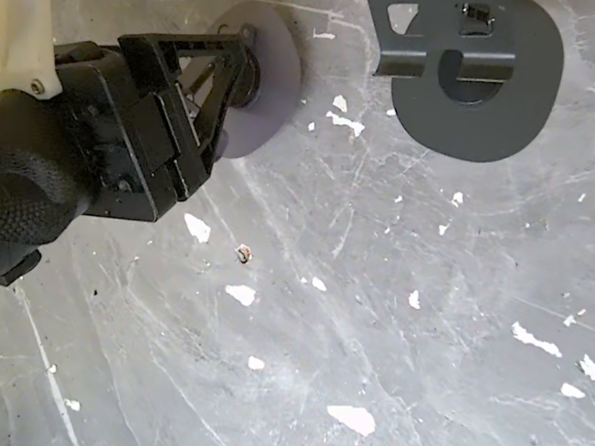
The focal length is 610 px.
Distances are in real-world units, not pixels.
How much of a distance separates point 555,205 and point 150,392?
0.861ft

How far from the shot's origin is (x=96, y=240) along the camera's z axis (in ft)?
1.383

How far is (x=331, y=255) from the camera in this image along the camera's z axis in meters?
0.348

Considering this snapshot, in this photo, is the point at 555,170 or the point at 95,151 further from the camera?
the point at 555,170

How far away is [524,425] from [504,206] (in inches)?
3.79

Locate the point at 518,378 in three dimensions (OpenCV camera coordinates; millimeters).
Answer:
(105, 67, 308)

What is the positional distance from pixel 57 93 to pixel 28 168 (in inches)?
1.27

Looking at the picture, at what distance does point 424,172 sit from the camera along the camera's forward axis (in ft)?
1.062

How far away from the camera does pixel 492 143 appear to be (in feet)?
1.012

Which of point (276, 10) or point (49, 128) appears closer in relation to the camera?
point (49, 128)

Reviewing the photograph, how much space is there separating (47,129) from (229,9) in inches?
7.56

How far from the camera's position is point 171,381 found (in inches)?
15.60

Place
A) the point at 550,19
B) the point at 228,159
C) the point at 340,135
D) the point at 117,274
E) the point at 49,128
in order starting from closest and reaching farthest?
the point at 49,128, the point at 550,19, the point at 340,135, the point at 228,159, the point at 117,274

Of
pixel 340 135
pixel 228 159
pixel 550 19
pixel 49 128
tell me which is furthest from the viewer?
pixel 228 159

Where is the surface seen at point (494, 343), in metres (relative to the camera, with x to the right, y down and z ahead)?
(0.096, 0.052, 0.312)

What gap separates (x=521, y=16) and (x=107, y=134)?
0.208m

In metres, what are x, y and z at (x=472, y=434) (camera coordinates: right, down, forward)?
(0.085, 0.094, 0.318)

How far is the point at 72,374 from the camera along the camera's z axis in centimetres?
43.2

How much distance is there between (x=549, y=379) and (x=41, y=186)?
0.781 ft

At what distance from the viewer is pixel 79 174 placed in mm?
224

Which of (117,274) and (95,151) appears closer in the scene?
(95,151)

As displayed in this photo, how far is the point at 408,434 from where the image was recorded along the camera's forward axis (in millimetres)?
332

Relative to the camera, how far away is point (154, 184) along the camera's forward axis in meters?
0.241
